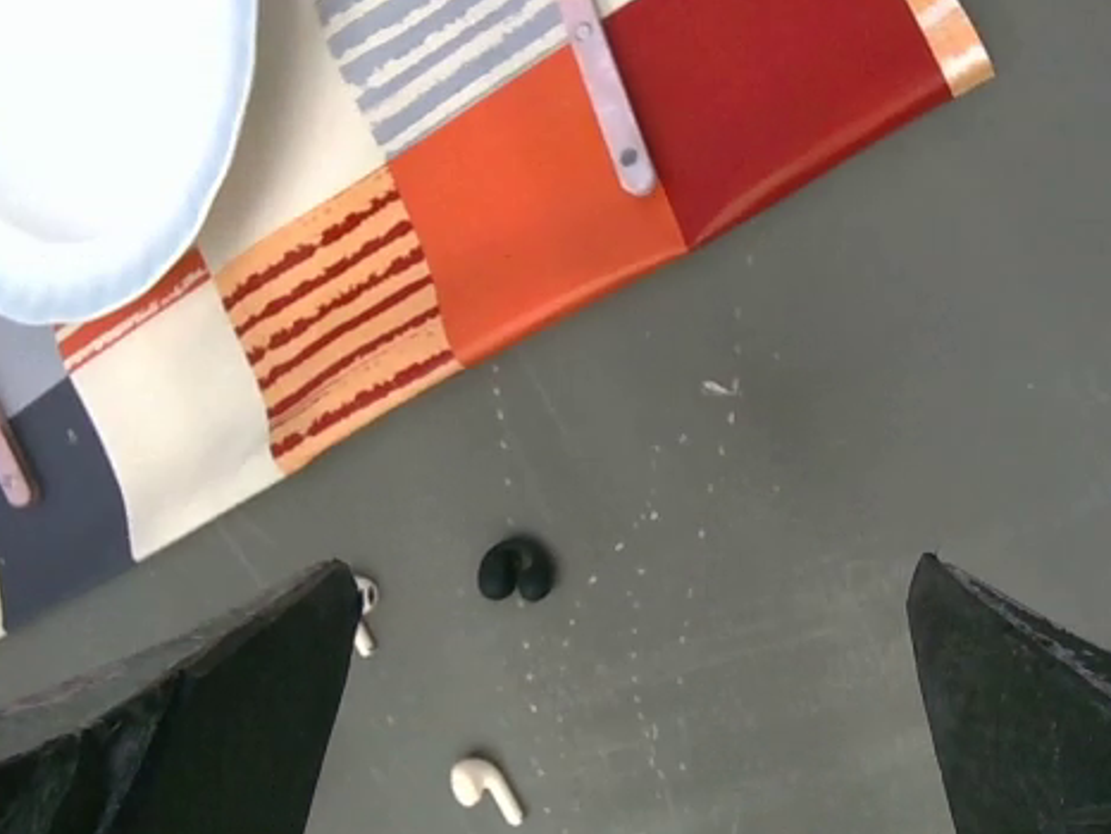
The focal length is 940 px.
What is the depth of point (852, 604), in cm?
30.3
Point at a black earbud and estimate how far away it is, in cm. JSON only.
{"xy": [516, 565], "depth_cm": 33.7}
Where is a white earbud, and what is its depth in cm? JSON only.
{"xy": [473, 778], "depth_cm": 34.3}
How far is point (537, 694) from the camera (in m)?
0.344
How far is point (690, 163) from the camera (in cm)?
30.4
